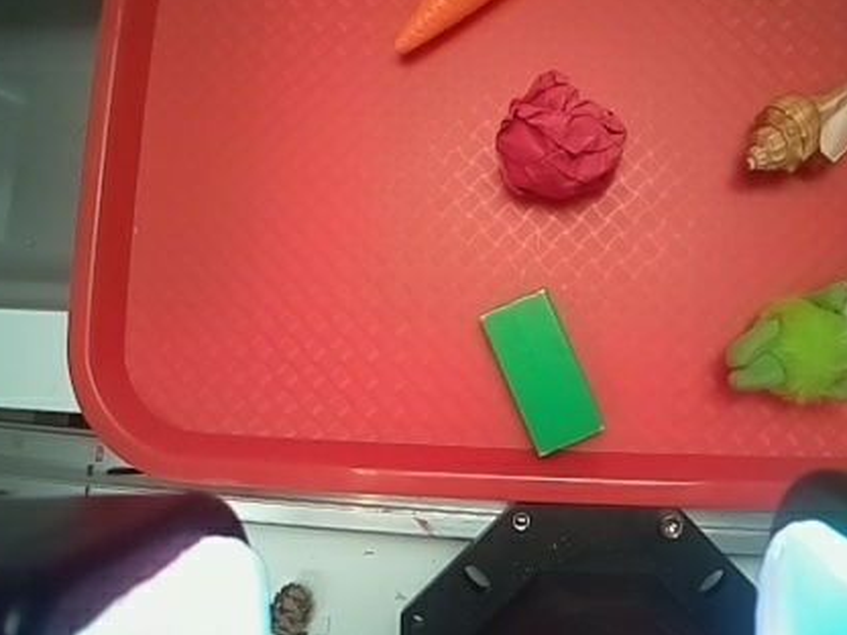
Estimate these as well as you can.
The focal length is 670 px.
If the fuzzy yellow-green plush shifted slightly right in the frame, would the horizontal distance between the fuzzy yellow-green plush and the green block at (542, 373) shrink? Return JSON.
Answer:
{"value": "no"}
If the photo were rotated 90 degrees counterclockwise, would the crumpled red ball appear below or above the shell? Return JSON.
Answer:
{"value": "below"}
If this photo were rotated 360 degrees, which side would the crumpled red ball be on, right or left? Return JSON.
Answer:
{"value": "right"}
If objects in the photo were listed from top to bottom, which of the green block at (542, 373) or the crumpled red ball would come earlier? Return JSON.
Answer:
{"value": "the crumpled red ball"}
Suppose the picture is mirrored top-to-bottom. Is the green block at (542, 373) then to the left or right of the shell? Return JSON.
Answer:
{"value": "left"}
